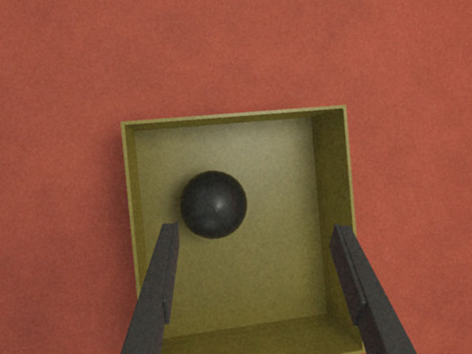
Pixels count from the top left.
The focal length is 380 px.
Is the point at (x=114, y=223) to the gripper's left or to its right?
Should be left.

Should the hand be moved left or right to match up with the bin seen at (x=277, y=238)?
I'm going with right.

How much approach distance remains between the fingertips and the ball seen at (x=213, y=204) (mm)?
111mm from the fingertips.

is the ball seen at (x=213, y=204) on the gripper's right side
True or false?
false

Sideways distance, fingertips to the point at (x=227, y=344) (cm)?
About 1.0cm to the left, I think.

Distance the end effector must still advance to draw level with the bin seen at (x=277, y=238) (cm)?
Roughly 14.3cm.

